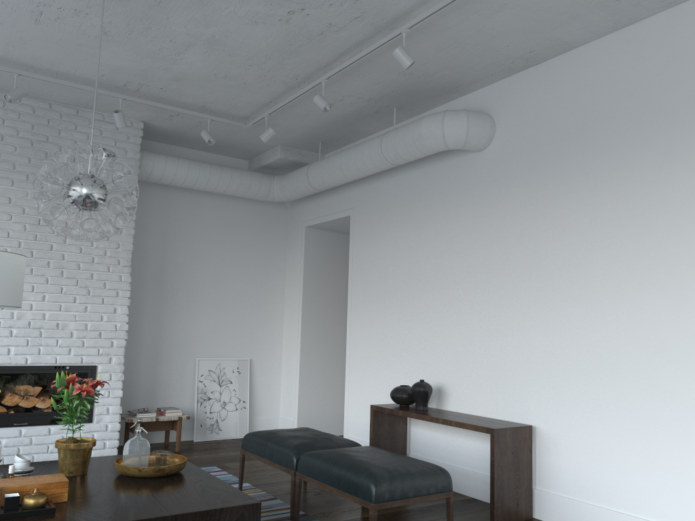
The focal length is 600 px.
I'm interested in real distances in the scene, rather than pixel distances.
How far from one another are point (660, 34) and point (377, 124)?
269 cm

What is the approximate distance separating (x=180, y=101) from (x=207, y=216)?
1.73 meters

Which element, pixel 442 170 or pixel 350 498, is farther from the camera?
pixel 442 170

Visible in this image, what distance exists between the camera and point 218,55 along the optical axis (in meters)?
4.47

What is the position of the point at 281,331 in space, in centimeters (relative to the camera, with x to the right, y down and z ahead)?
(-80, 86, 727)

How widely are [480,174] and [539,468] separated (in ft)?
7.36

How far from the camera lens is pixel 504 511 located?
3914 millimetres

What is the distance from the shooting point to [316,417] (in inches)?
275

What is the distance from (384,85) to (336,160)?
43.3 inches

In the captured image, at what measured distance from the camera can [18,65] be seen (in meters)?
4.75

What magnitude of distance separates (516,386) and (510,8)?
2.55 meters

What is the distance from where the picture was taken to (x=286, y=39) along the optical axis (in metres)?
4.18

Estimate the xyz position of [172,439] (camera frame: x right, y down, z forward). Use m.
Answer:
(-1.87, 1.91, 6.41)

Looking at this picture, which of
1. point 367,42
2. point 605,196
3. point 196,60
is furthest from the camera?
point 196,60

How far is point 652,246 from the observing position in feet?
11.8

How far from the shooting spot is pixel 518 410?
4297 mm

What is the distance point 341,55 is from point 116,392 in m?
3.64

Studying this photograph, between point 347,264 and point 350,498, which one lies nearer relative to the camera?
point 350,498

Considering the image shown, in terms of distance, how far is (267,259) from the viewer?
7246 mm

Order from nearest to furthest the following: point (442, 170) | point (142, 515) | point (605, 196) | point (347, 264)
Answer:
point (142, 515), point (605, 196), point (442, 170), point (347, 264)

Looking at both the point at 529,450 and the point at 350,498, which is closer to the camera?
the point at 350,498

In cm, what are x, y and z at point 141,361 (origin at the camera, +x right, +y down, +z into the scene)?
(-216, 106, 632)

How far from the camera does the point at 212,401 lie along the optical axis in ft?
21.8
